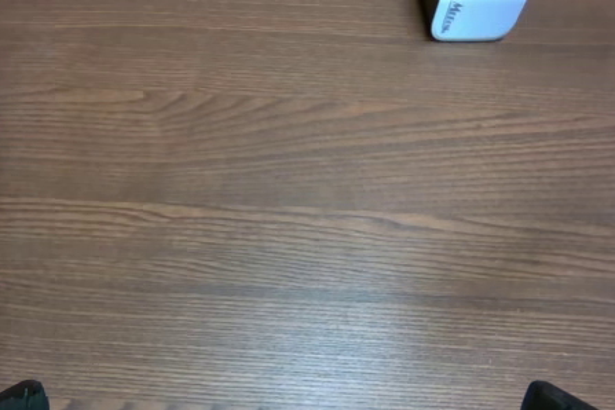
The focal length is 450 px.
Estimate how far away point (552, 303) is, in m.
0.360
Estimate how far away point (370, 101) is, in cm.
43.8
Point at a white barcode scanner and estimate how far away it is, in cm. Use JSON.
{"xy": [465, 19], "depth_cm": 45.1}
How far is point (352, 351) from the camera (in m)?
0.339
